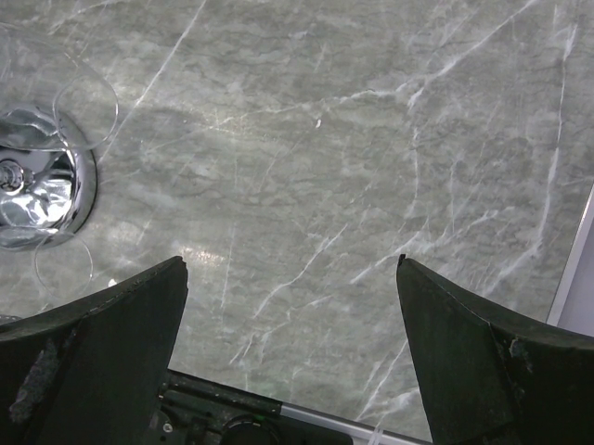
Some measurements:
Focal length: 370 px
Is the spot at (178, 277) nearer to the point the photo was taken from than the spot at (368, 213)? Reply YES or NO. YES
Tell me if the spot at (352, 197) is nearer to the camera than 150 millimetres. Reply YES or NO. NO
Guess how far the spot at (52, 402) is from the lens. approx. 70 millimetres
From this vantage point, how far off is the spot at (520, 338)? approx. 69 millimetres
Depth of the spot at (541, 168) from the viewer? approx. 336 millimetres
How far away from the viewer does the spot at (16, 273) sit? approx. 380 millimetres
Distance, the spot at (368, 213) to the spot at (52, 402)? approx. 304 millimetres
